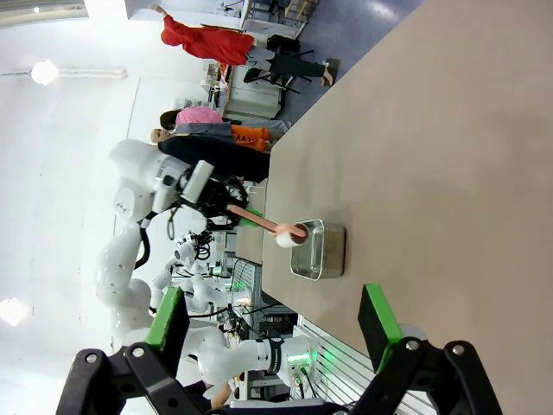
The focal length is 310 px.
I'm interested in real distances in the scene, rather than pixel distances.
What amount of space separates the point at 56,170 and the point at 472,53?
18.393 ft

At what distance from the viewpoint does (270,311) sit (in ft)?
7.445

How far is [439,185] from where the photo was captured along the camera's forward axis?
0.391 m

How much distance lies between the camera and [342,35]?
282.5 centimetres

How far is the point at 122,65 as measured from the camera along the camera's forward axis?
4.607 meters

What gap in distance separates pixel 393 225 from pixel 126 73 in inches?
226.00

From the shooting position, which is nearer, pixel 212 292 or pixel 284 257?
pixel 284 257

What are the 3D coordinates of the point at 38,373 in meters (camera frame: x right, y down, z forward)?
(-4.102, 2.755, 3.736)

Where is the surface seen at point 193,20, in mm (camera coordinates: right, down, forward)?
(-1175, -2692, 3704)

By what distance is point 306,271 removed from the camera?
74.9 centimetres

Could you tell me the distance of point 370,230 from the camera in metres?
0.551

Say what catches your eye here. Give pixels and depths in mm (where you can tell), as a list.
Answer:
- pan (321, 251)
- desk (449, 173): 372 mm

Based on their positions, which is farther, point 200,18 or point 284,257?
point 200,18

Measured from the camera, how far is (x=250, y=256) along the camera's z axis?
2324 millimetres

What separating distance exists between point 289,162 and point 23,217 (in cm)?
520.3

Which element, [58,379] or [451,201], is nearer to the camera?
[451,201]

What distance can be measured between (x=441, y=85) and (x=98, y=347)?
17.971ft

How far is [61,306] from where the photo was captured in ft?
13.437
